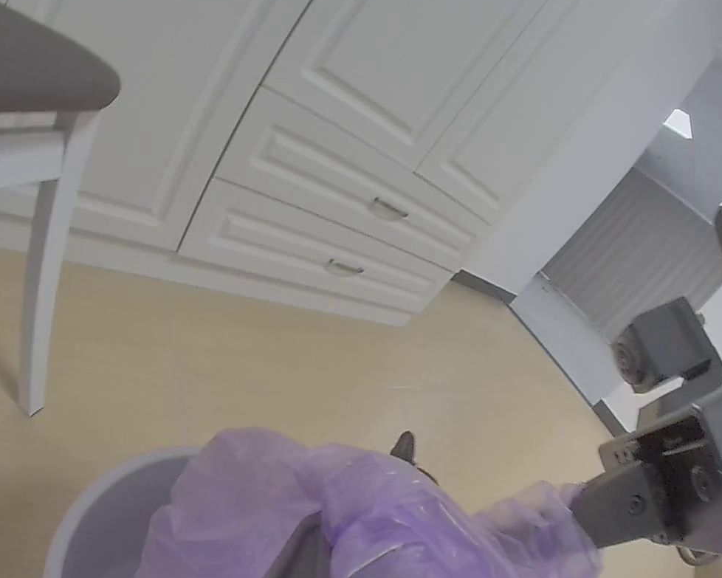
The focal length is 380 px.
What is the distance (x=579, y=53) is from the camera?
30.74 inches

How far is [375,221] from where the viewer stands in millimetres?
889

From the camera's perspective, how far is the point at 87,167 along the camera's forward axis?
527 millimetres

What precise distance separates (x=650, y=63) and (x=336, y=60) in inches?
84.45

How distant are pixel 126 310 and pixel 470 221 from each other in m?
0.87

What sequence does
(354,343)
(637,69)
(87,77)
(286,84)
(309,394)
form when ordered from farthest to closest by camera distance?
1. (637,69)
2. (354,343)
3. (309,394)
4. (286,84)
5. (87,77)

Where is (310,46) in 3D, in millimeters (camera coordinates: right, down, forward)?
(-78, -397, 567)

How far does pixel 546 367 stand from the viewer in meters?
2.08

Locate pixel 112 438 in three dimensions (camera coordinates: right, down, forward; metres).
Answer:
(-0.342, 0.201, 0.440)

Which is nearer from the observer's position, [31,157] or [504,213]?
[31,157]

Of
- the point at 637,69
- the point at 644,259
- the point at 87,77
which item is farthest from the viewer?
the point at 644,259

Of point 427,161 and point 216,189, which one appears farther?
point 427,161

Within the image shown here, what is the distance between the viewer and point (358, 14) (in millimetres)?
563

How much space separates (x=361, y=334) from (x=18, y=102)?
3.201 feet

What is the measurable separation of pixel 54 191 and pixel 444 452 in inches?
35.88

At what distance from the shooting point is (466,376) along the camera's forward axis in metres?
1.30

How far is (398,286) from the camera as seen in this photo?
109.6 centimetres

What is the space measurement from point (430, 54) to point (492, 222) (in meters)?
0.55

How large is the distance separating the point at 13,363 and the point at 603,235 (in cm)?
662.3

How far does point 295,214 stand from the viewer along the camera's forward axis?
77.8 centimetres

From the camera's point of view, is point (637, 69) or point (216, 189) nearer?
point (216, 189)

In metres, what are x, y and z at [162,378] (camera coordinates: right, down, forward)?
(-0.328, 0.144, 0.574)

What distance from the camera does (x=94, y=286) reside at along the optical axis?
62.0cm
